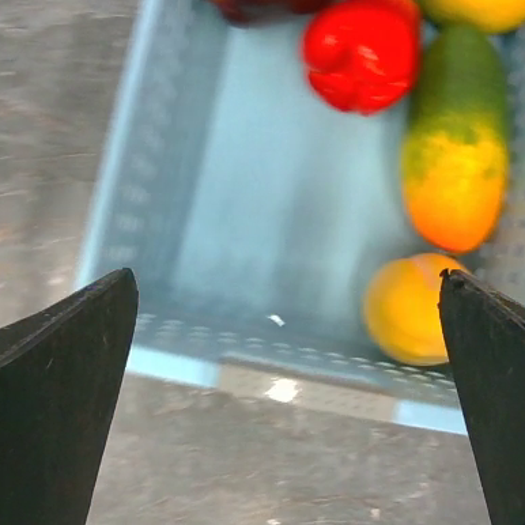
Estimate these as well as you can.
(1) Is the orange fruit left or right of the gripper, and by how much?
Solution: right: 6.0 cm
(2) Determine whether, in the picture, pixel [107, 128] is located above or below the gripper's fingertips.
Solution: above
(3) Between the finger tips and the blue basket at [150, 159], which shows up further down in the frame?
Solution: the finger tips
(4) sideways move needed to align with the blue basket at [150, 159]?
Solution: left: 6.4 cm
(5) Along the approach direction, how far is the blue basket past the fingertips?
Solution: 9.4 cm
